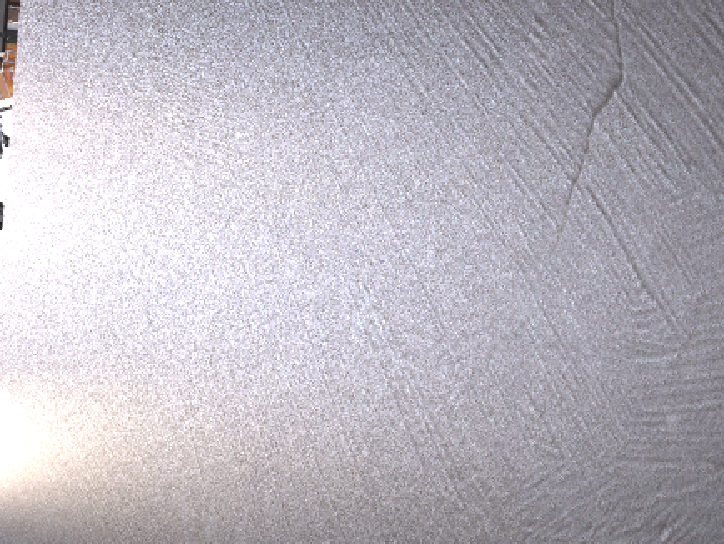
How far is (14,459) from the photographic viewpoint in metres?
1.96

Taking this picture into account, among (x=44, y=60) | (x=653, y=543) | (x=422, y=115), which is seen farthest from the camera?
(x=44, y=60)

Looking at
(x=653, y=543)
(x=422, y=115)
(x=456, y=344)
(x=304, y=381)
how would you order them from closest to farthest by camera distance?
(x=653, y=543), (x=456, y=344), (x=422, y=115), (x=304, y=381)

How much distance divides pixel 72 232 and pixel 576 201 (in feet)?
3.80

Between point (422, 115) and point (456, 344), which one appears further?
point (422, 115)

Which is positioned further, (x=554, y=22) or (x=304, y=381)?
(x=304, y=381)

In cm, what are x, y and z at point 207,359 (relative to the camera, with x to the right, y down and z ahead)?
(-11, 7, 111)

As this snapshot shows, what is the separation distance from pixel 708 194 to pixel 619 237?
0.06 m

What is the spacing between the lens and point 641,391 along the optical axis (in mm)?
543

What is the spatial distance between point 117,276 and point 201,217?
11.9 inches

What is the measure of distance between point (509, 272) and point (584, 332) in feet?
0.25

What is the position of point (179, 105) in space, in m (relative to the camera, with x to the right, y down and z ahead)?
(-0.15, -0.14, 1.25)

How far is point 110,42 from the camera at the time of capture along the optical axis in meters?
1.56

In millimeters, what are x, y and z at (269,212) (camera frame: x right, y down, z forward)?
(-62, -39, 992)

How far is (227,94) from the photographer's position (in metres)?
1.11

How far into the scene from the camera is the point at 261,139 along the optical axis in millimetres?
1024

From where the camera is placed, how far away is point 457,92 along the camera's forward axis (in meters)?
0.72

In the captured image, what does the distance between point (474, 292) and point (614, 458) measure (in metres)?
0.15

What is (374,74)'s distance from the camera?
2.72ft

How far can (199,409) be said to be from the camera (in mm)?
1116

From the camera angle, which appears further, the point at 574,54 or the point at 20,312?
the point at 20,312

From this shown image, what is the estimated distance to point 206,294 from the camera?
113cm

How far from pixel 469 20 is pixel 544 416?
0.21 meters
